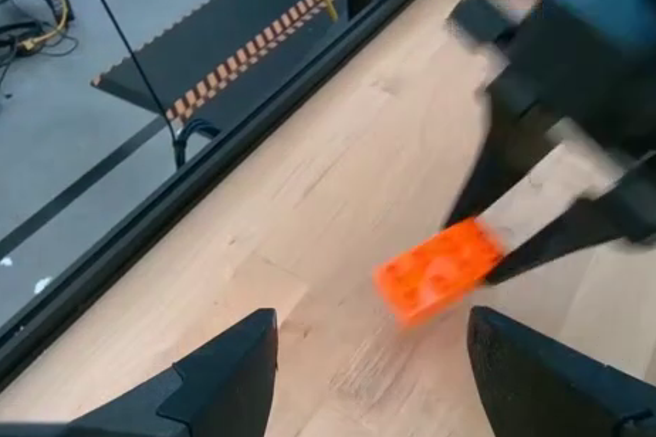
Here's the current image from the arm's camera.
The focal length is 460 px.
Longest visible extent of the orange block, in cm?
6.4 cm.
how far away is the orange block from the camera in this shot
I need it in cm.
23.4 cm.
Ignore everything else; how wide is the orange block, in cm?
3.3 cm.
